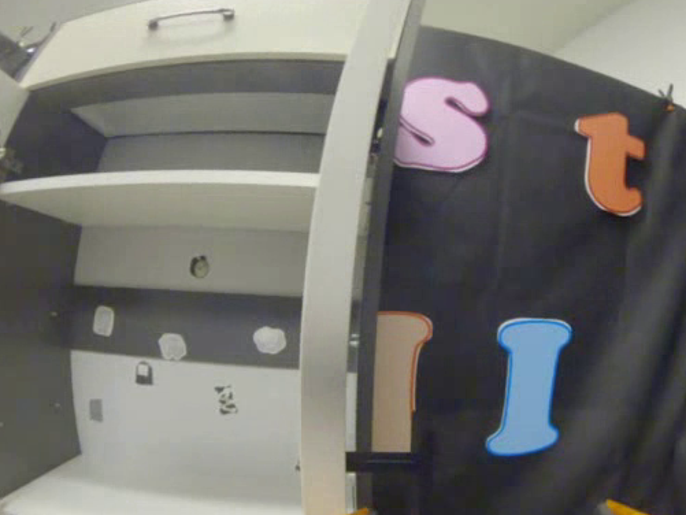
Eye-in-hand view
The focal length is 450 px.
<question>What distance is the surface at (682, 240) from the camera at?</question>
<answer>775 mm</answer>
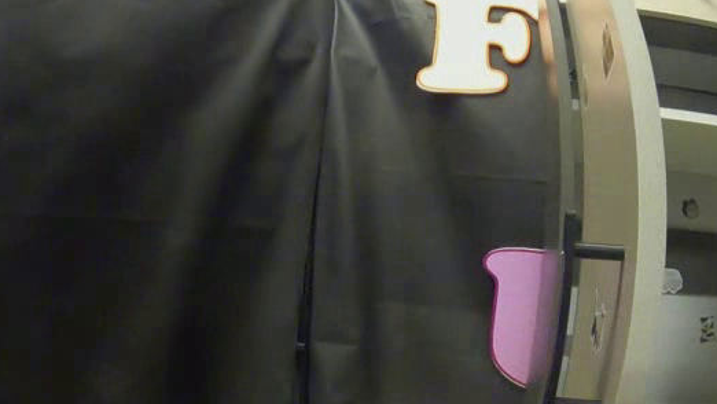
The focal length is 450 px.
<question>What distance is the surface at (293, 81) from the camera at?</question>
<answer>794 mm</answer>
